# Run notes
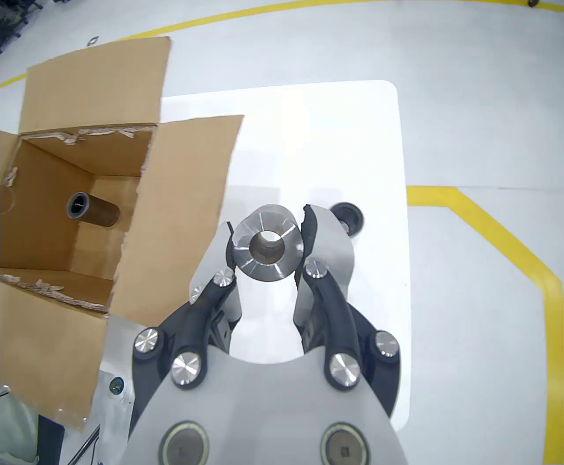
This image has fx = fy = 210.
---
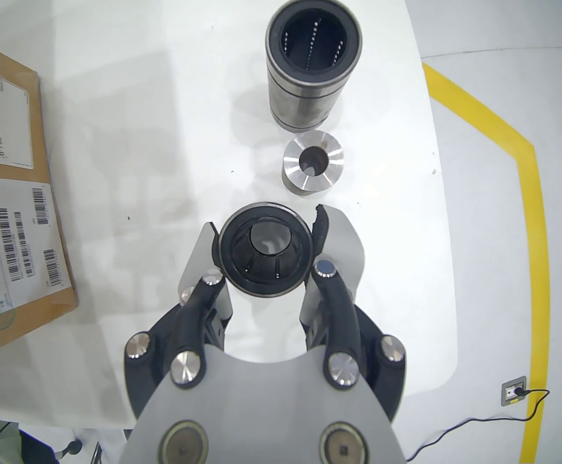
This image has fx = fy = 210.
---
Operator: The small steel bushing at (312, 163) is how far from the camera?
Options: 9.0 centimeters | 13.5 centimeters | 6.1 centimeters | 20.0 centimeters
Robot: 13.5 centimeters
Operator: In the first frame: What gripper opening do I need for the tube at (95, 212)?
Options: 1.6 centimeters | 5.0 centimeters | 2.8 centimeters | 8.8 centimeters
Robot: 5.0 centimeters
